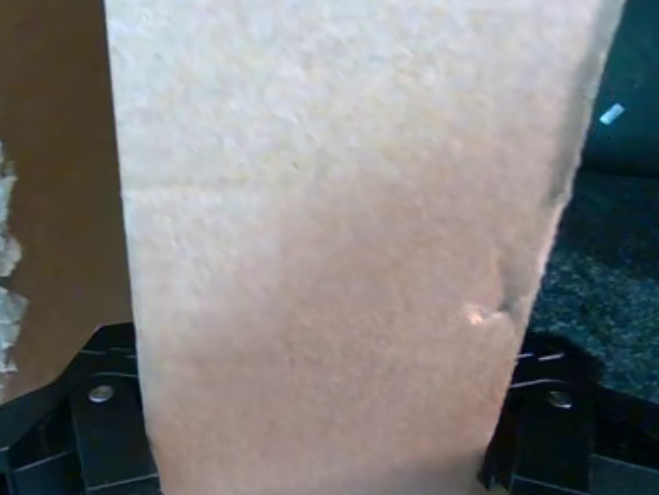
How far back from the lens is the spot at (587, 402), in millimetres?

About 129 mm

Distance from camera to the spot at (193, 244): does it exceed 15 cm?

No

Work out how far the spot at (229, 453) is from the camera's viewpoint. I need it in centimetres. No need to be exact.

About 12 cm

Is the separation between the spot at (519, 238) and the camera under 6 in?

Yes

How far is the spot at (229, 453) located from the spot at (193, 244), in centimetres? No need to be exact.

About 4 cm

